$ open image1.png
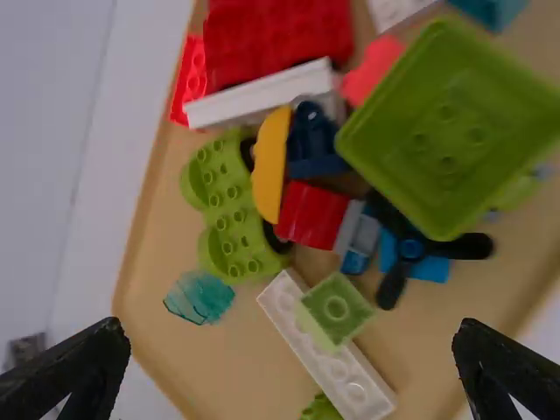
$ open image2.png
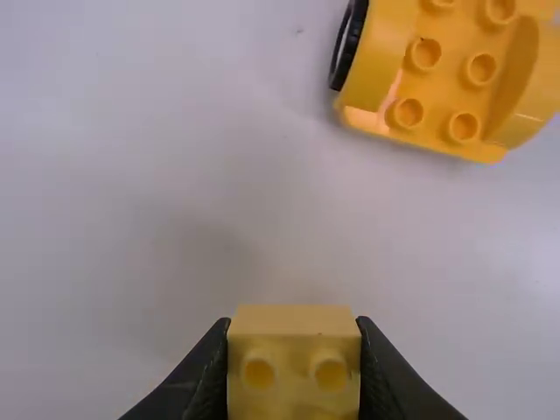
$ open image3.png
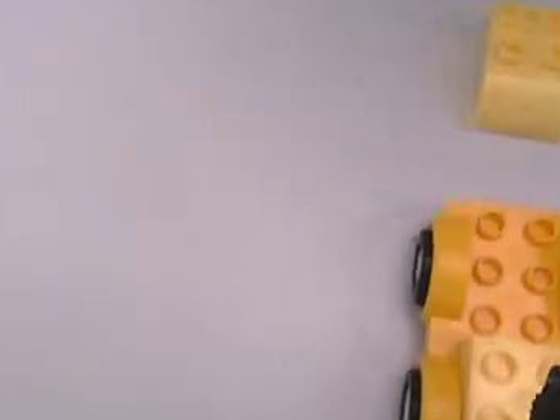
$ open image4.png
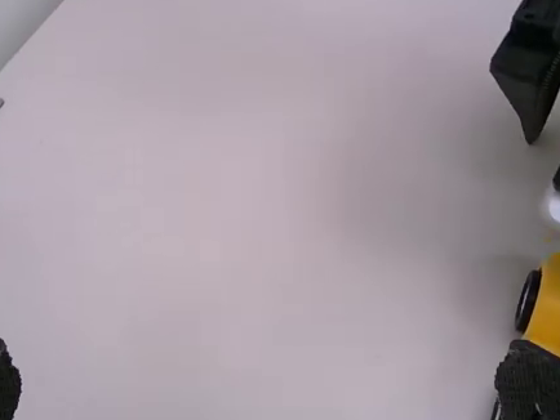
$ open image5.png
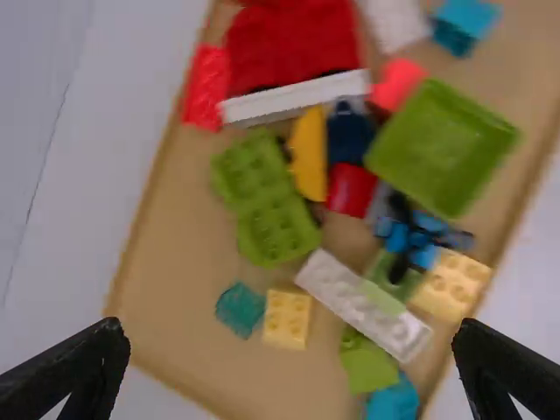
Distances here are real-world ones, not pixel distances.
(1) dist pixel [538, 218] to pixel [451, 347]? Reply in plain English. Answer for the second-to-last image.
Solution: Around 7.8 cm.
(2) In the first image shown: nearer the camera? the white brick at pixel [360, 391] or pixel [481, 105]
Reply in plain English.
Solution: The nearer one is pixel [481, 105].
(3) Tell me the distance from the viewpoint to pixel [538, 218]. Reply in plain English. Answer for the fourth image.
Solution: 24.8 cm from the camera.
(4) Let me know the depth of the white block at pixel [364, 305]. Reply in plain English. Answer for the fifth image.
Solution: Maybe 24.3 cm.
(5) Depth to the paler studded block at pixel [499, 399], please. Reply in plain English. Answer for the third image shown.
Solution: It's about 18.9 cm away.
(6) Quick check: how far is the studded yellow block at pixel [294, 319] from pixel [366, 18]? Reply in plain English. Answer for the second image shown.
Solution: Around 7.7 cm, point to point.
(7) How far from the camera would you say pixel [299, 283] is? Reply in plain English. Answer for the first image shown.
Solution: Somewhere near 20.9 cm.
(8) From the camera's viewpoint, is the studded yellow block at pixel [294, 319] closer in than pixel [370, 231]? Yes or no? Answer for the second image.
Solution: Yes
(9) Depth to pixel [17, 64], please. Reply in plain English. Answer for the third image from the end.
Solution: Estimated at 27.7 cm.
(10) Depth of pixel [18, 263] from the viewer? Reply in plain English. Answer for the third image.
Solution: Somewhere near 25.0 cm.
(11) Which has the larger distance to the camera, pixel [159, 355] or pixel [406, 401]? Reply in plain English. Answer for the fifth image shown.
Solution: I think pixel [159, 355].
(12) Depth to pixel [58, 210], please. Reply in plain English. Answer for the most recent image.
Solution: The camera is 32.7 cm from pixel [58, 210].
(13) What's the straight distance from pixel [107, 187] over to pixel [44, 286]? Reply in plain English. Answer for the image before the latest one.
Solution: Just about 6.9 cm.
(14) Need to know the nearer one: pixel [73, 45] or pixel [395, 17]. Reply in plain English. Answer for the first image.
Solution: It looks like pixel [395, 17] is nearer.
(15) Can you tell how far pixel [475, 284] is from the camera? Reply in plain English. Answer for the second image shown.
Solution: Pixel [475, 284] sits about 13.2 cm away.
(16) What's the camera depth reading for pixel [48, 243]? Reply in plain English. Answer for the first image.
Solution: Around 37.8 cm.
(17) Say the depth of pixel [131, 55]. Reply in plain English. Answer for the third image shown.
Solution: I'd estimate 27.5 cm.
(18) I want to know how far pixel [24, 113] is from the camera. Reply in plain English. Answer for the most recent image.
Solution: About 33.4 cm from the camera.
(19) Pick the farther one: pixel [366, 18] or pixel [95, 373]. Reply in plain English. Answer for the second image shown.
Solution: Pixel [95, 373], by depth.
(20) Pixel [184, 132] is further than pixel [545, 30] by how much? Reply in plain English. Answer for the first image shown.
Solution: The gap is 12.0 cm.
